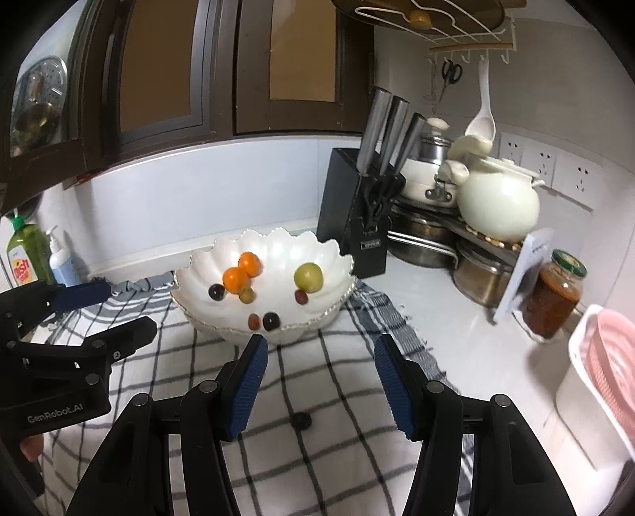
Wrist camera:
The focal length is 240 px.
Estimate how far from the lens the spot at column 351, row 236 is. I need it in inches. 16.2 inches
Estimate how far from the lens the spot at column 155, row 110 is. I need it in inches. 15.6 inches
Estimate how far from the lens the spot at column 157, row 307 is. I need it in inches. 14.4 inches
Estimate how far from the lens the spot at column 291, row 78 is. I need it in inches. 17.3 inches
